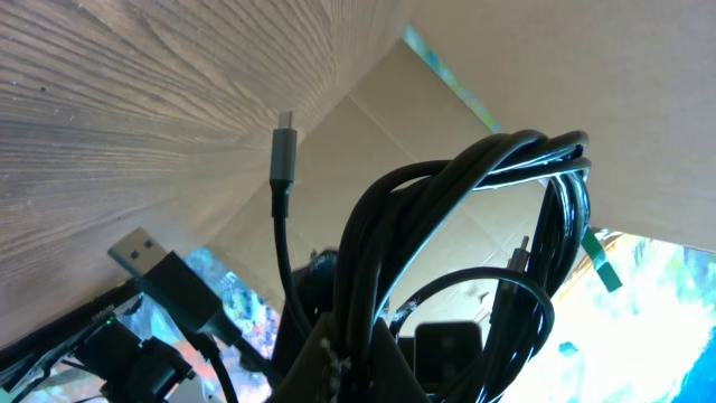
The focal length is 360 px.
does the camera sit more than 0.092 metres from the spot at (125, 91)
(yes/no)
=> yes
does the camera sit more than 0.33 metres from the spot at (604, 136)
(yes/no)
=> yes
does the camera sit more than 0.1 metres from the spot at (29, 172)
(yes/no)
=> yes
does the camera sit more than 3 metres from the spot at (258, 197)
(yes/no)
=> no
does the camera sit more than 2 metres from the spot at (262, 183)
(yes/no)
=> no
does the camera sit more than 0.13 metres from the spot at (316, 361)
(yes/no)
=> no
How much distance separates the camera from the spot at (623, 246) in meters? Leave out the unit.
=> 1.195
